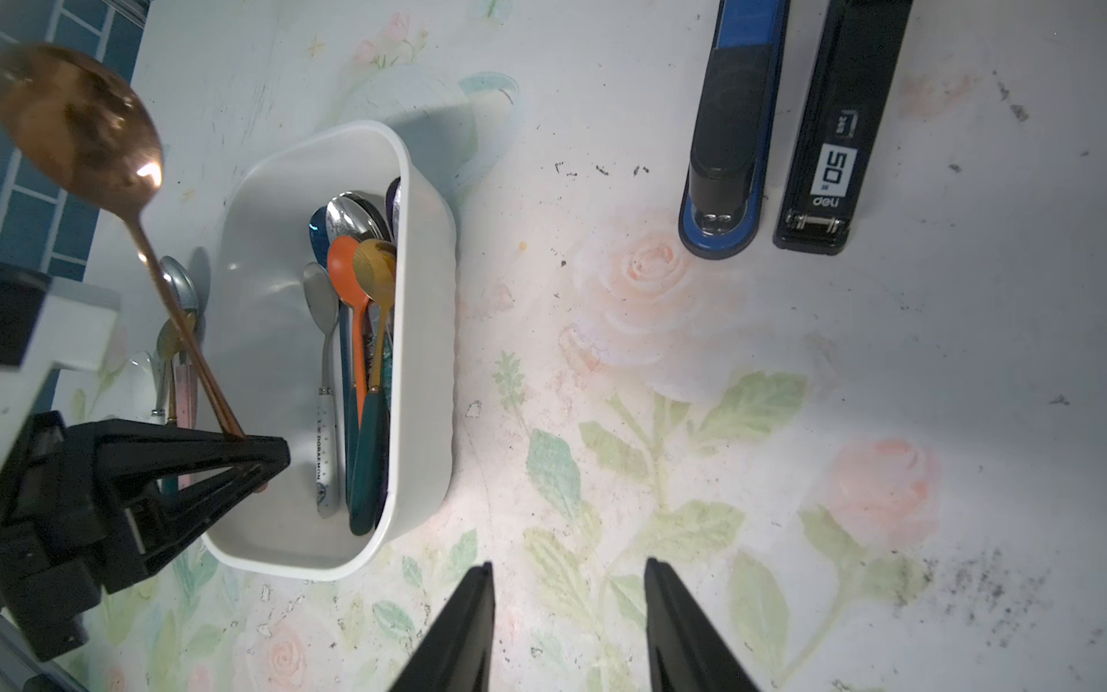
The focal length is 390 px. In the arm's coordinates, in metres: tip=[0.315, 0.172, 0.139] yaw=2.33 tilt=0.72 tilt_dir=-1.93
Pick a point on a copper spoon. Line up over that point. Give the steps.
Copper spoon: pixel (109, 171)
Spot straight below the gripper: (640, 495)
Gap right in the picture: about -0.194 m
Gap up in the picture: about 0.130 m
Picture right, in the arm's axes = (cos(yaw), sin(yaw)) = (cos(2.33), sin(2.33)) = (-0.688, 0.725)
Picture up, in the arm's axes = (-sin(yaw), cos(yaw)) = (-0.725, -0.688)
Move = gap right * picture right + gap up * picture up = -0.194 * (-0.688, 0.725) + 0.130 * (-0.725, -0.688) = (0.039, -0.230) m
New position = tip + move = (0.315, 0.172) + (0.039, -0.230) = (0.354, -0.058) m
Length of the move = sqrt(0.039^2 + (-0.230)^2) = 0.233 m
Lined up before the move (within 0.02 m)? 0.233 >= 0.02, so no
